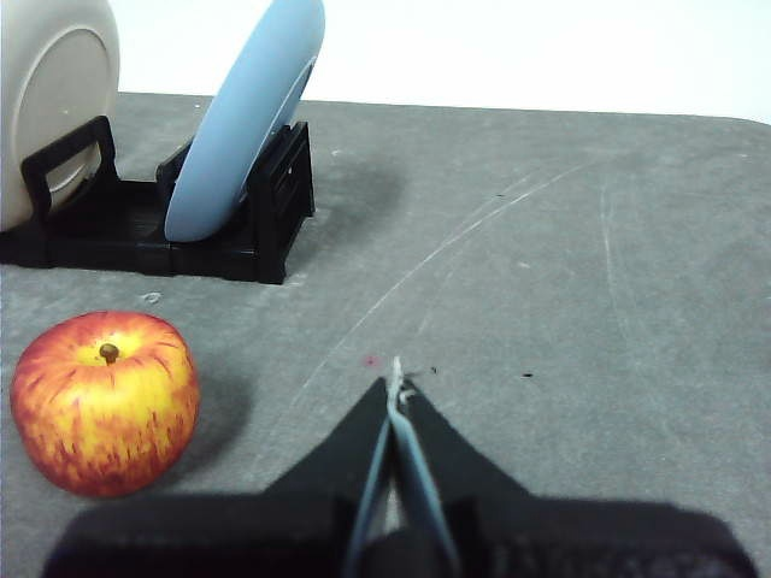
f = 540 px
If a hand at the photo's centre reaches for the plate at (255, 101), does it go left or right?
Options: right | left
left

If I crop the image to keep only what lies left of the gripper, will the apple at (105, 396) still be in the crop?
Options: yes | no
yes

